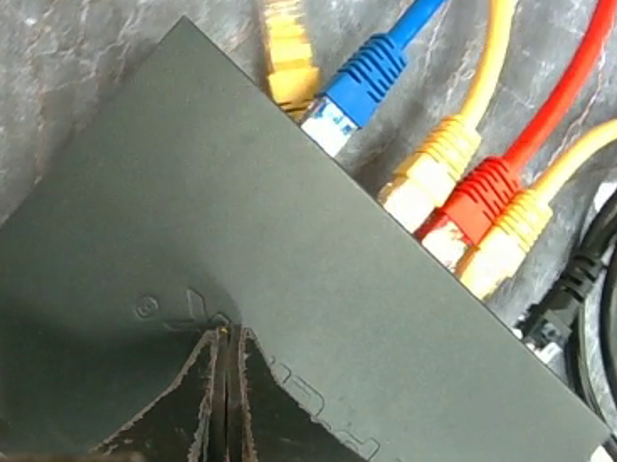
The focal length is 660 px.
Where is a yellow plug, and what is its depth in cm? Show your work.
Pixel: (283, 17)
Opposite edges: (265, 55), (311, 50)
Size in the image = √((311 − 265)² + (55 − 50)²) = 46 px
Physical size ≈ 1.2 cm
Depth = focal length × physical size ÷ size in the image = 660 × 1.2 ÷ 46 = 17.2 cm
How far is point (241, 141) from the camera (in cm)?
15.0
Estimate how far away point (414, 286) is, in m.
0.162
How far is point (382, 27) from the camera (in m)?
0.188
